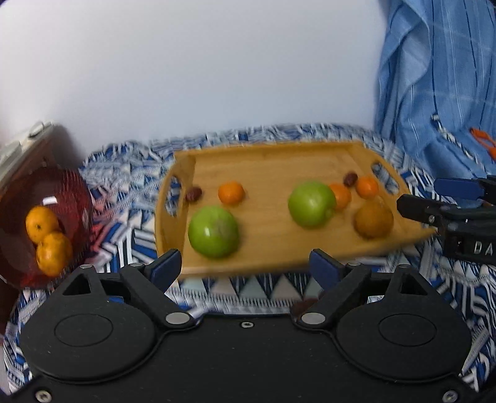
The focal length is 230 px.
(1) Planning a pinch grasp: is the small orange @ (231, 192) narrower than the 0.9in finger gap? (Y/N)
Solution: N
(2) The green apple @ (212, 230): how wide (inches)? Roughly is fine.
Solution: 2in
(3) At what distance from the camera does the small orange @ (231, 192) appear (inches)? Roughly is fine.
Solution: 12in
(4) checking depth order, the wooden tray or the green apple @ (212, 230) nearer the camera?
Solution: the green apple
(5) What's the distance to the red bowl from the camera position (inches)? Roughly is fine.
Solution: 12in
